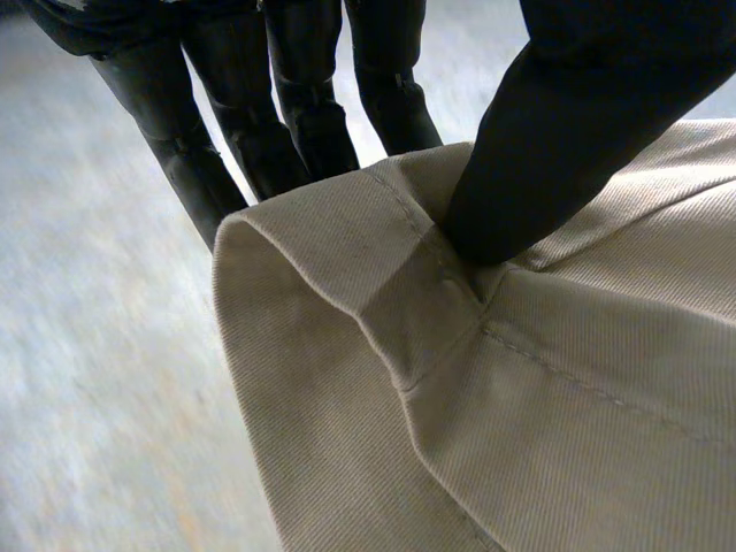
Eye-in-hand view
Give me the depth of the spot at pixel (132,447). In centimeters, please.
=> 63.5 cm
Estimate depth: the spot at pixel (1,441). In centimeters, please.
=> 62.9 cm
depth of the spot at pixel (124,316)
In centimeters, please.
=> 72.3 cm
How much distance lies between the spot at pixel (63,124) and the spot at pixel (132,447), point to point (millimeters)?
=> 671 mm
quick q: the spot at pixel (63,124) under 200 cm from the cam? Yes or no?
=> Yes
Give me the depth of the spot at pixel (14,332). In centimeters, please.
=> 69.9 cm
